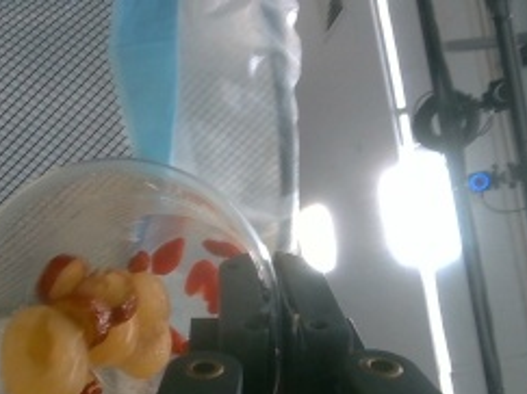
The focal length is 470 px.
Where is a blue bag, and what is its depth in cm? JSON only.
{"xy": [148, 74], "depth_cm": 17.0}
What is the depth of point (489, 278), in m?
1.451
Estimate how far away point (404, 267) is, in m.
1.623
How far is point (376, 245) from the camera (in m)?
1.627
